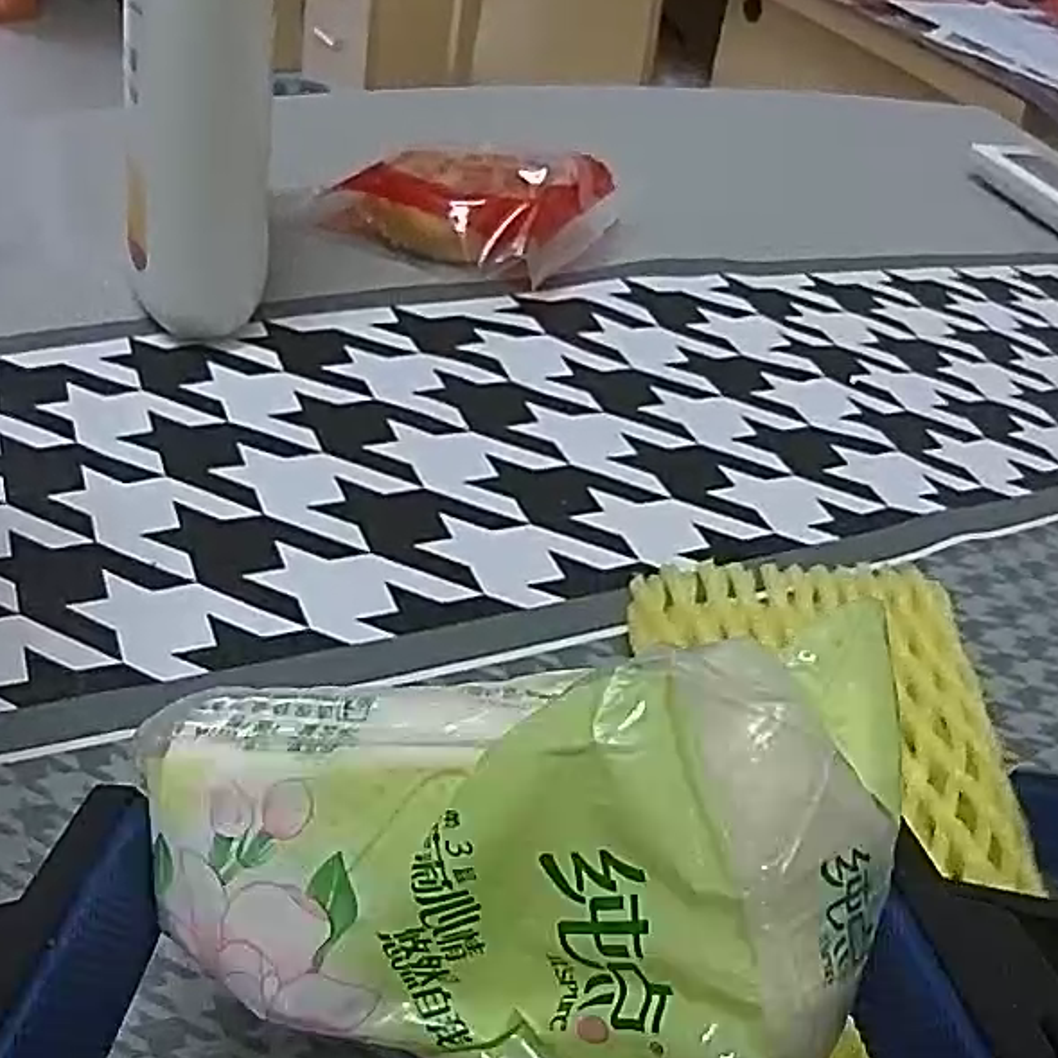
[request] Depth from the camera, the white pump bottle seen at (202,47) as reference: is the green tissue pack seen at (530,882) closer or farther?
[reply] Closer.
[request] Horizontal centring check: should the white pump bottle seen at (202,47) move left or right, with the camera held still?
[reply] Right.
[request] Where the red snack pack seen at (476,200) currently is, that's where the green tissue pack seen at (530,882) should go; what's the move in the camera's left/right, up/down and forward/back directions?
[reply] 7 millimeters left, 121 millimeters up, 214 millimeters forward.
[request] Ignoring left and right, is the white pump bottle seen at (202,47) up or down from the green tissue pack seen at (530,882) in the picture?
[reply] Up.
